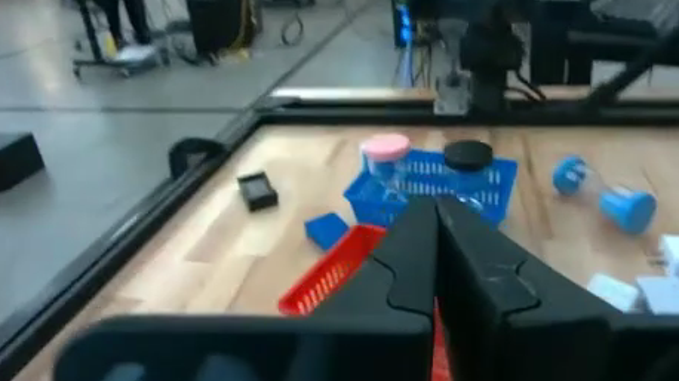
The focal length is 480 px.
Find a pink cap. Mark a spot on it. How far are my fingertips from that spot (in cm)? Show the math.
Where the fingertips would meet: pixel (434, 213), depth ≈ 11.0 cm
Pink cap: pixel (387, 147), depth ≈ 45.2 cm
Ahead = object depth − fingertip depth = 45.2 − 11.0 = 34.2 cm
Right of the fingertips ≈ -1.2 cm
Down from the fingertips ≈ -0.2 cm
Straight-line distance = √(ahead² + right² + down²) = √(34.2² + (-1.2)² + (-0.2)²) = 34.2 cm
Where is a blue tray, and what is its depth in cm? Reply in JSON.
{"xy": [377, 208], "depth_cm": 45.0}
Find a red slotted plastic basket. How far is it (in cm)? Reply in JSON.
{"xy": [328, 275], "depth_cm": 37.3}
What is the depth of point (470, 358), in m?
0.073
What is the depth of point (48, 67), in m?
4.431
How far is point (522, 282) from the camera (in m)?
0.065
